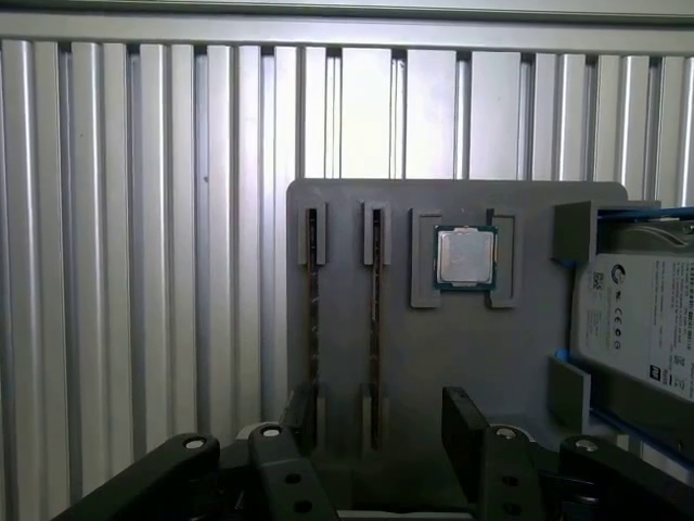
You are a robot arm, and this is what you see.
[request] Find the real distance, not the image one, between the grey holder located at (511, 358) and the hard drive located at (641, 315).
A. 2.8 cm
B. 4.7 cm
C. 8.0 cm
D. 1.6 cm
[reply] C. 8.0 cm
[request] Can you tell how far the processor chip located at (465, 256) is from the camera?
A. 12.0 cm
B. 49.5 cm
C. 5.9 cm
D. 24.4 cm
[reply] D. 24.4 cm
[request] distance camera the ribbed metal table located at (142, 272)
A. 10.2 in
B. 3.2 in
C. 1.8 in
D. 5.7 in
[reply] A. 10.2 in
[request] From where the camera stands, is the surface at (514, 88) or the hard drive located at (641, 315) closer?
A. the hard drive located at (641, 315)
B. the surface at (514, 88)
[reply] A. the hard drive located at (641, 315)
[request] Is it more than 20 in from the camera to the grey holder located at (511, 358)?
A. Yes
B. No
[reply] B. No
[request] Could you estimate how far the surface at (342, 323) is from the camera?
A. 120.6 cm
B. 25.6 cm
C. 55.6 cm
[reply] B. 25.6 cm
